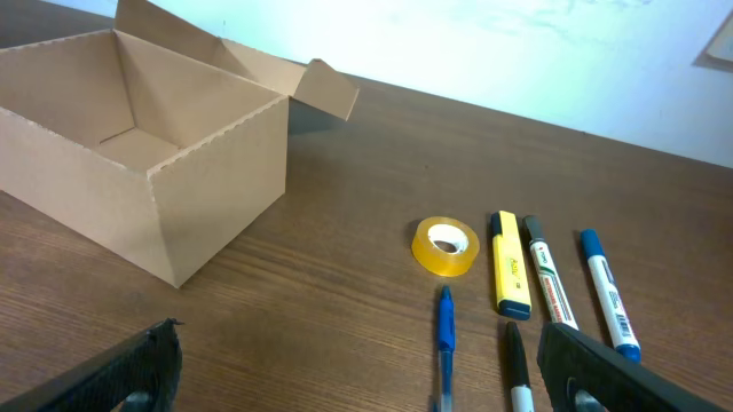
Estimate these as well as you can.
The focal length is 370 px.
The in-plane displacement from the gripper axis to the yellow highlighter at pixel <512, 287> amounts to 0.12 m to the right and 0.11 m down.
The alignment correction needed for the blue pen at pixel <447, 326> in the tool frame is 0.06 m to the right and 0.12 m down.
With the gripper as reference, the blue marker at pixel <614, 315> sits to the right.
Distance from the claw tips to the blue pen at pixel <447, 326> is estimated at 0.19 m.
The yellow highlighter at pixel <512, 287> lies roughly 0.24 m from the fingertips.
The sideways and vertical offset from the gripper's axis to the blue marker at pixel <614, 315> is 0.20 m to the right and 0.13 m down.
